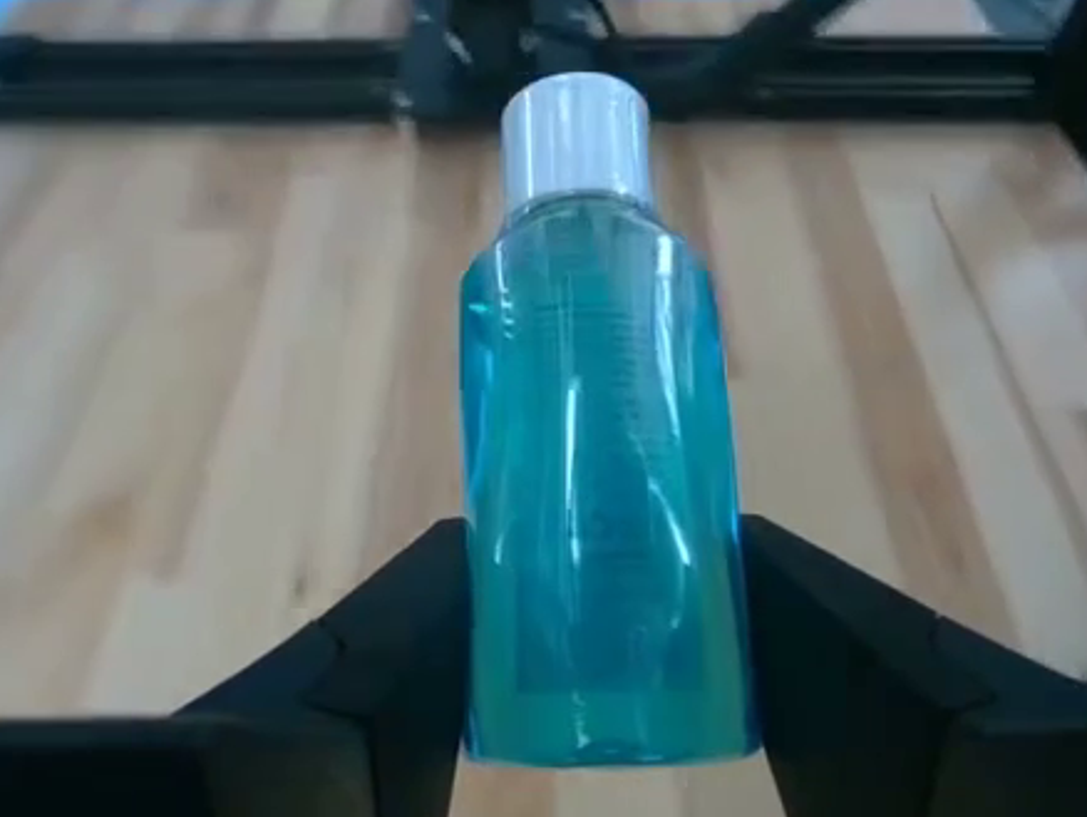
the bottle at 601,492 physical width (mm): 34
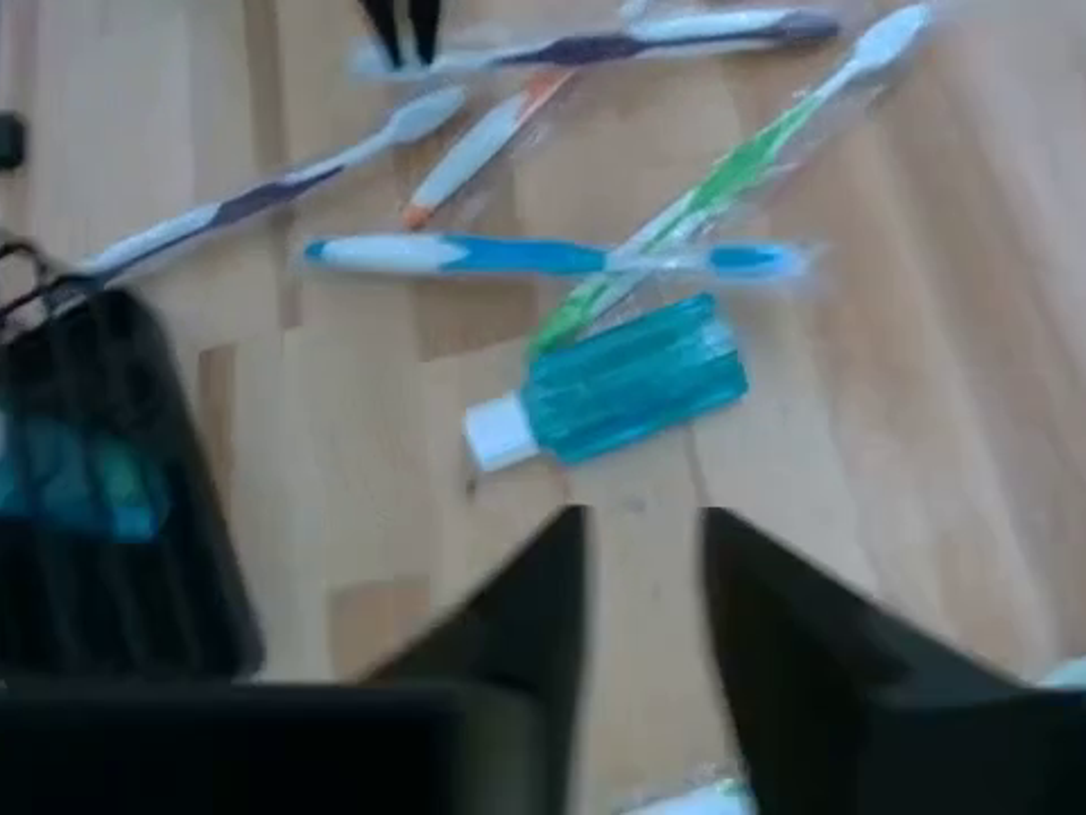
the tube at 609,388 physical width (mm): 36
